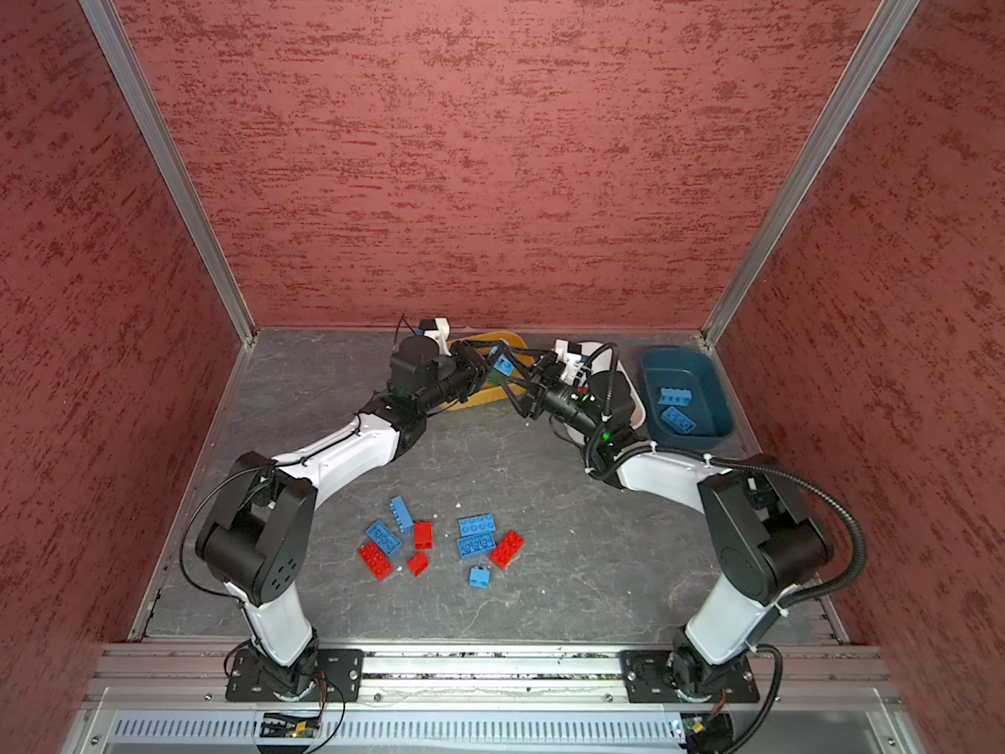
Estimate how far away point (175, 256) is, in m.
0.97
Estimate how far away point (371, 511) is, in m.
0.94
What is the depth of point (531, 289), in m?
1.17
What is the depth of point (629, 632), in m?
0.81
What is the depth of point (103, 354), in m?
0.77
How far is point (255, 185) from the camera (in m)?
0.97
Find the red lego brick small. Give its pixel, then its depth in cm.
(419, 562), 86.1 cm
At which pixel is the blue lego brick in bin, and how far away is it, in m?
(672, 395), 1.085 m
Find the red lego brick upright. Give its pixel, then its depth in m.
(424, 530), 0.907 m
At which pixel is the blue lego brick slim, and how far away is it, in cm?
(401, 511), 90.9 cm
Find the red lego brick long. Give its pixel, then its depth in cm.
(379, 563), 85.5 cm
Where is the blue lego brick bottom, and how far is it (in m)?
(380, 534), 0.894 m
